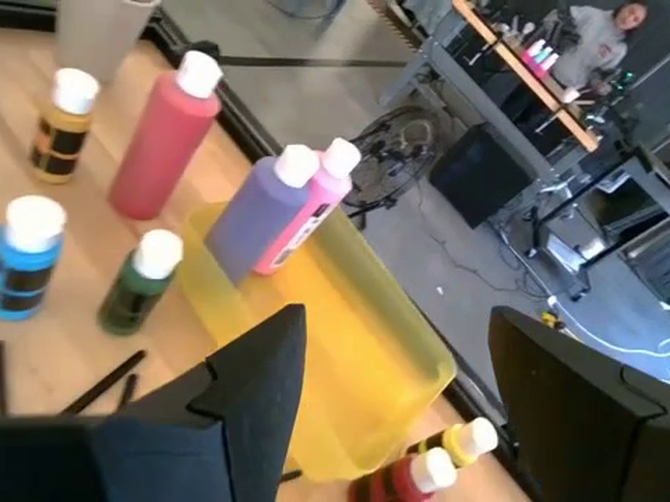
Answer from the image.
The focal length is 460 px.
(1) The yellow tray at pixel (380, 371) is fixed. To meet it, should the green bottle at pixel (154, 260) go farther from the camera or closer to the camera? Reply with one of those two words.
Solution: Farther
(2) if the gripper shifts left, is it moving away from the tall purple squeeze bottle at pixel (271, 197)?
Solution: No
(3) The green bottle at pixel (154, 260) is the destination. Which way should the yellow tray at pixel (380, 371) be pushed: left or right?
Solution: Left
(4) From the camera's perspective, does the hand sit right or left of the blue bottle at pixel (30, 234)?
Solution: Right
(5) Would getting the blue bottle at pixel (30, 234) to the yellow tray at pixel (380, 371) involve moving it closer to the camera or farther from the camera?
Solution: Farther
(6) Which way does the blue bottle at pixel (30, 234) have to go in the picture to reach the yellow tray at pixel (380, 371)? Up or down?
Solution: Down
